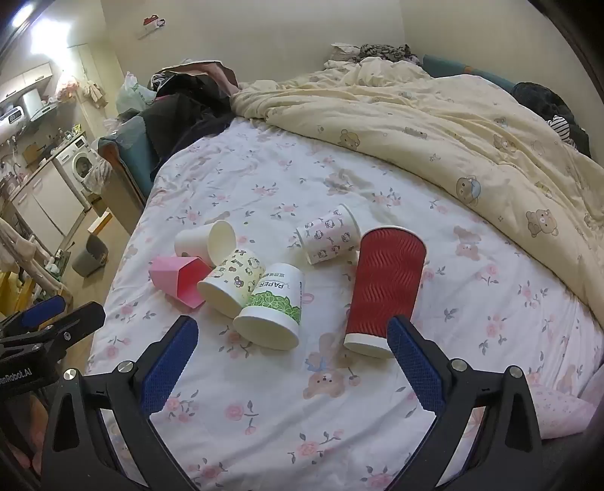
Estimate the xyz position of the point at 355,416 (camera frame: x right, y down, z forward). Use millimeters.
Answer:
(60, 159, 178)

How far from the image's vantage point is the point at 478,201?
0.956ft

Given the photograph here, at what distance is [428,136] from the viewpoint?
0.390 meters

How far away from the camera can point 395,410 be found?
6.74 inches

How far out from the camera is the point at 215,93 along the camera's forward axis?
0.943 meters

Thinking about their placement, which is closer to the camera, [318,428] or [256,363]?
[318,428]

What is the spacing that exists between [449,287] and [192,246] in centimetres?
35.5

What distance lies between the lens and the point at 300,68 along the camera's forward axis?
3.810 feet

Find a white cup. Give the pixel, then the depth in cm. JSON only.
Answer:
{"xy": [204, 240], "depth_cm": 30.1}

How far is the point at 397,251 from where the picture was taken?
234 millimetres

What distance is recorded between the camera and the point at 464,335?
20.2cm

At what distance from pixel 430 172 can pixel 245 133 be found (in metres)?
0.598

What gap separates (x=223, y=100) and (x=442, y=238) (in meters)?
1.166

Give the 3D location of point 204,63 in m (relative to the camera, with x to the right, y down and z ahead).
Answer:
(-0.497, -1.055, 0.916)

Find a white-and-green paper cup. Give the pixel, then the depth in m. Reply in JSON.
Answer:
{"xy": [275, 306], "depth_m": 0.224}

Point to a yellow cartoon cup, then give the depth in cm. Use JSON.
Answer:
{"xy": [230, 279], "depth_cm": 25.6}

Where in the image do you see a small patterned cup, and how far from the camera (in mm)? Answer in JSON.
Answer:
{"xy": [328, 234], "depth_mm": 285}

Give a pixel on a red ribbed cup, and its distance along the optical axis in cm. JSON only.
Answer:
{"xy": [384, 291], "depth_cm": 21.9}

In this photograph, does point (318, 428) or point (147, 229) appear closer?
point (318, 428)

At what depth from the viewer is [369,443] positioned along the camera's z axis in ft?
0.501

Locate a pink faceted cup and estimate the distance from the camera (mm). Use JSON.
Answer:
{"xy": [177, 277], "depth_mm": 264}

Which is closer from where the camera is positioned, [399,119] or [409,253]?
[409,253]

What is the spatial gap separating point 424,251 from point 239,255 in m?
0.224
